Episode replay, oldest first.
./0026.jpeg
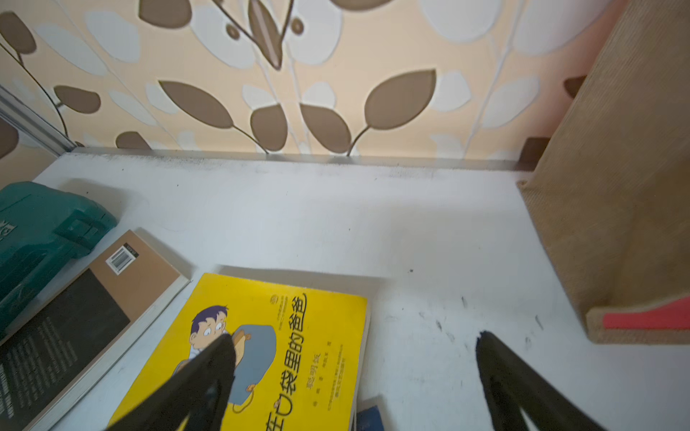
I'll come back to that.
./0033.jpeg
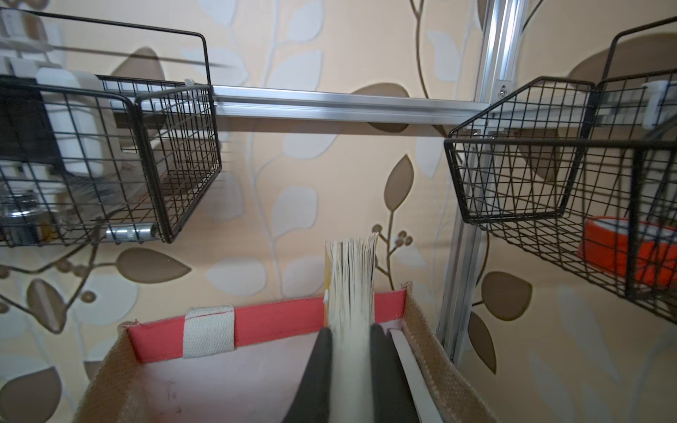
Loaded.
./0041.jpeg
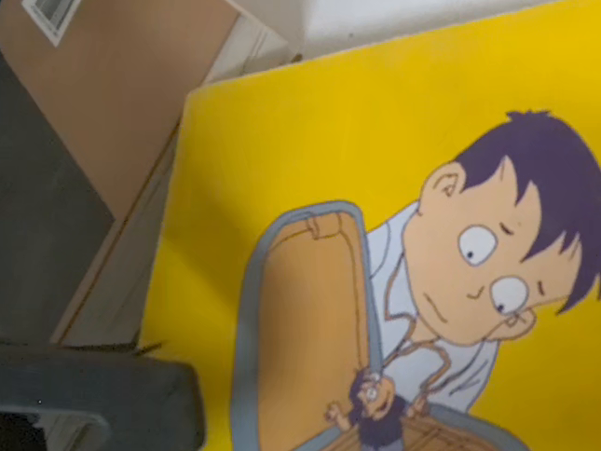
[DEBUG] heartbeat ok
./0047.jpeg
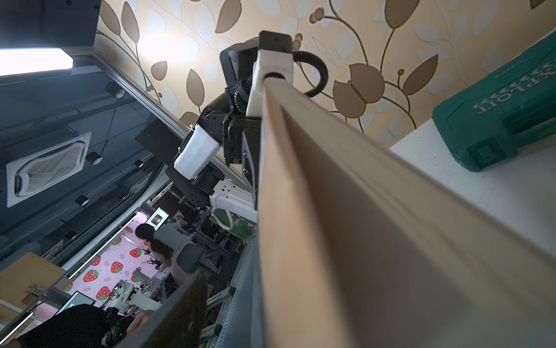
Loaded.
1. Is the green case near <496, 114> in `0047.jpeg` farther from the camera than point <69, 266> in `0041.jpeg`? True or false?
True.
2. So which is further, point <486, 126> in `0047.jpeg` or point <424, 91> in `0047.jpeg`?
point <424, 91> in `0047.jpeg`
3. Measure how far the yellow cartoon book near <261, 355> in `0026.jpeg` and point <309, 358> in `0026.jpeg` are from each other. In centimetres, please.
5.0
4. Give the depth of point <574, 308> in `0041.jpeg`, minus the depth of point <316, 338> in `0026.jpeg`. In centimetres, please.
-14.1
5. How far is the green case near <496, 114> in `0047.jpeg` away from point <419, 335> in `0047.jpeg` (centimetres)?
44.1
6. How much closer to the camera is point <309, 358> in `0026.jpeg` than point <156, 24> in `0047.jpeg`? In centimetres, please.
40.6
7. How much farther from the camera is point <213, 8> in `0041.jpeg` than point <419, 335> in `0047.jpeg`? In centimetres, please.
12.5
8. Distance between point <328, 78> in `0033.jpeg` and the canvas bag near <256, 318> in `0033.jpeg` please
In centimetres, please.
27.6
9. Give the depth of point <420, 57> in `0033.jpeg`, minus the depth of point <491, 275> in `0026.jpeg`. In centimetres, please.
4.6
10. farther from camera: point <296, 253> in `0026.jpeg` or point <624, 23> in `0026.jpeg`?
point <296, 253> in `0026.jpeg`
